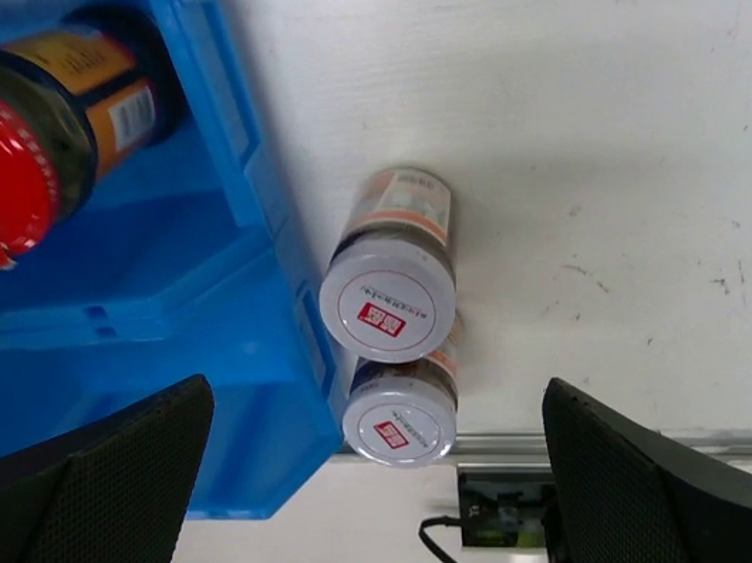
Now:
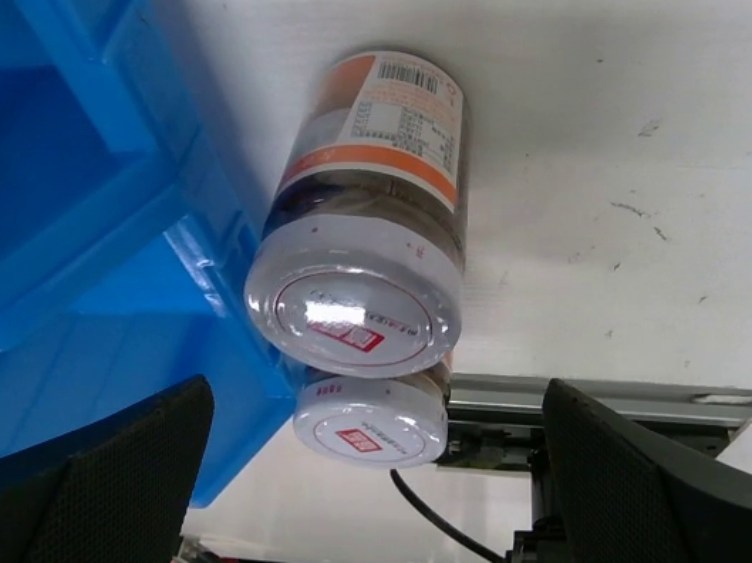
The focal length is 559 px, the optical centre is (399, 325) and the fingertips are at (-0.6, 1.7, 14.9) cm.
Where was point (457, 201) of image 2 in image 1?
[447, 242]
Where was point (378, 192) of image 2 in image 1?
[399, 231]
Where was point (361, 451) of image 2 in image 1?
[393, 447]
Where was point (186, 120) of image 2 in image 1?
[280, 212]
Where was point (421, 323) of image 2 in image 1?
[429, 307]
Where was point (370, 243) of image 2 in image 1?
[395, 251]
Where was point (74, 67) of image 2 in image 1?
[227, 177]
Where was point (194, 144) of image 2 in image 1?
[283, 227]
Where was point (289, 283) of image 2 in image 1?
[345, 285]
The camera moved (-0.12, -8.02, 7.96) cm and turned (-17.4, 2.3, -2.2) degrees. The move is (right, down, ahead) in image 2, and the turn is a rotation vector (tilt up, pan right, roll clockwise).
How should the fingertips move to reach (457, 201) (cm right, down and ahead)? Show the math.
Same point in image 1: (447, 242)
Lens distortion: small
Without the rotation = (447, 242) rotated by (17.4, -2.3, 2.2) degrees = (435, 57)
Parallax in y = 57 - 201 = -144 px
Pixels from centre = 57 - 325 = -268 px
Depth = (focal length * move down - pixels from centre * move ahead) / parallax = (559 * (-8.02) - (-268) * 7.96) / (-144) = (-4483.18 - (-2133.28)) / (-144) = -2349.9 / (-144) = 16.3 cm
Right of the camera = (x - centre x) * depth / focal length = (457 - 399) * 16.3 / 559 = 1.7 cm
Down from the camera = (y - centre y) * depth / focal length = (201 - 325) * 16.3 / 559 = -3.6 cm
From the fingertips = (right, down, depth) - fingertips = (1.7, -3.6, 16.3) - (-0.6, 1.7, 14.9) = (2.3, -5.3, 1.4) cm
Between the fingers? no
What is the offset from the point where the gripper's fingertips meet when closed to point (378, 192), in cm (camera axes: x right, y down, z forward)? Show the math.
Same point in image 1: (399, 231)
Lens distortion: small
Without the rotation = (399, 231) rotated by (17.4, -2.3, 2.2) degrees = (383, 40)
Parallax in y = 40 - 192 = -152 px
Pixels from centre = 40 - 325 = -285 px
Depth = (focal length * move down - pixels from centre * move ahead) / parallax = (559 * (-8.02) - (-285) * 7.96) / (-152) = (-4483.18 - (-2268.6)) / (-152) = -2214.58 / (-152) = 14.6 cm
Right of the camera = (x - centre x) * depth / focal length = (378 - 399) * 14.6 / 559 = -0.5 cm
Down from the camera = (y - centre y) * depth / focal length = (192 - 325) * 14.6 / 559 = -3.5 cm
From the fingertips = (right, down, depth) - fingertips = (-0.5, -3.5, 14.6) - (-0.6, 1.7, 14.9) = (0.1, -5.2, -0.3) cm
Between the fingers? no
